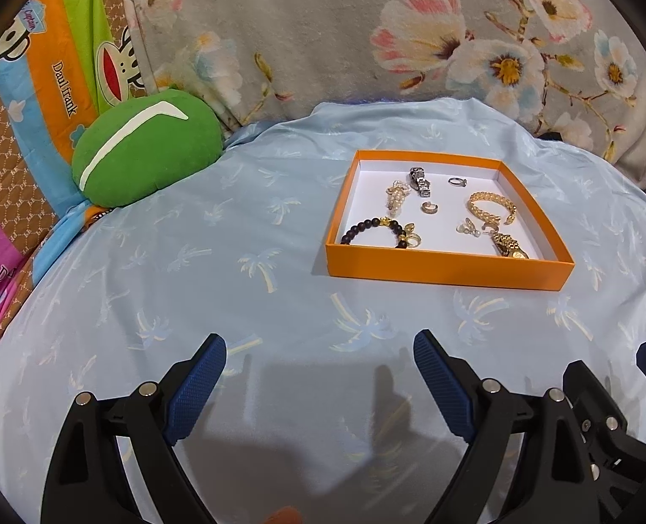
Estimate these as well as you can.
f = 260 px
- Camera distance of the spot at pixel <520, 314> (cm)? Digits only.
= 14.7
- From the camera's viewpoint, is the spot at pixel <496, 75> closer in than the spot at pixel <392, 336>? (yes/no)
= no
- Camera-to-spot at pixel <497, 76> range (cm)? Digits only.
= 30.3
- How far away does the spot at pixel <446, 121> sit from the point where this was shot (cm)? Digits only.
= 36.4
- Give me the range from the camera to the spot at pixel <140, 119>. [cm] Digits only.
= 37.8
